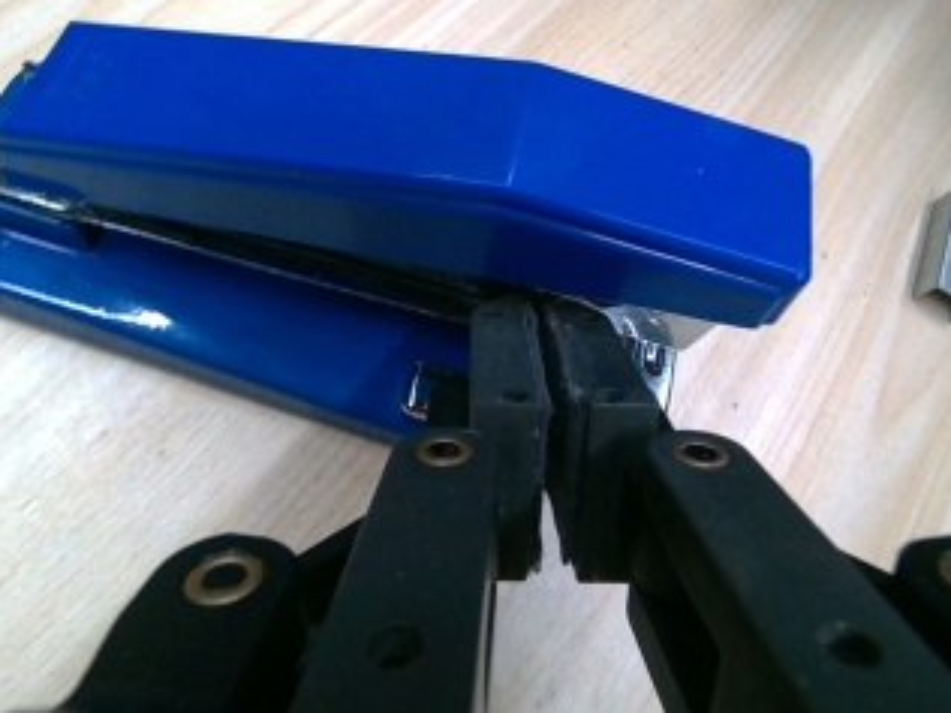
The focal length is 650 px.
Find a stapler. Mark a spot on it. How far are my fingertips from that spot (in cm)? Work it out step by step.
Where the fingertips would meet: pixel (549, 392), depth ~ 11.2 cm
Stapler: pixel (254, 206), depth ~ 8.6 cm
Forward = object depth - fingertip depth = 8.6 - 11.2 = -2.6 cm
Right of the fingertips ~ -4.1 cm
Down from the fingertips ~ -2.6 cm
Straight-line distance = sqrt(forward**2 + right**2 + down**2) = sqrt((-2.6)**2 + (-4.1)**2 + (-2.6)**2) = 5.5 cm
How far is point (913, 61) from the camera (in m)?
0.200
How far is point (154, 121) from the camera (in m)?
0.085
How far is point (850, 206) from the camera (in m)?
0.171
